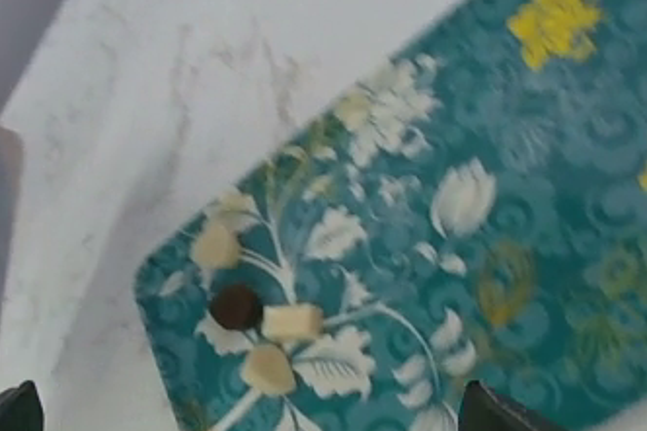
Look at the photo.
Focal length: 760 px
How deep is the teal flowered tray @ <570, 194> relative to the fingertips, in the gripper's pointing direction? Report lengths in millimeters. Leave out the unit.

228

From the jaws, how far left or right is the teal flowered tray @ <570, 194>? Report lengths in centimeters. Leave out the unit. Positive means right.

17.2

